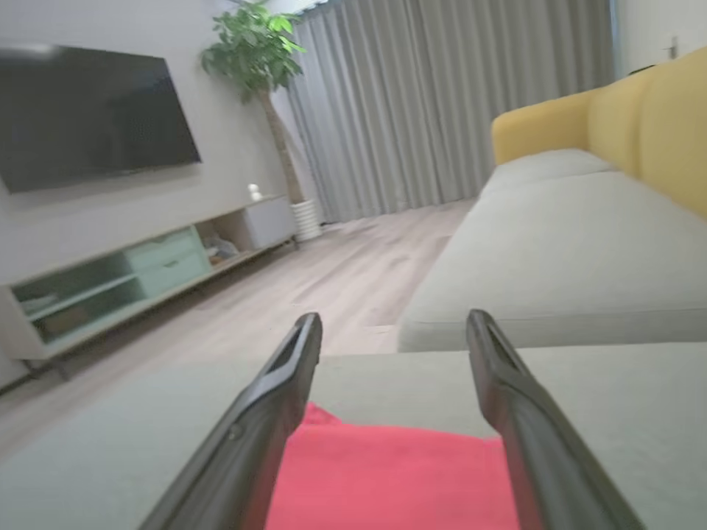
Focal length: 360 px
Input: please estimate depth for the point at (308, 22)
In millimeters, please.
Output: 3484
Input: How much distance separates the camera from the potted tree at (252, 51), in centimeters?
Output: 292.1
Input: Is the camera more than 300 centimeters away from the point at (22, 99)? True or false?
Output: False.
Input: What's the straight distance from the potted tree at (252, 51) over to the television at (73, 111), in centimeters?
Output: 138.3
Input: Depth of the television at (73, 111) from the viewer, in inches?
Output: 80.8
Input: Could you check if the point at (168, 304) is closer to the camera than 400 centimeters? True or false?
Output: True.
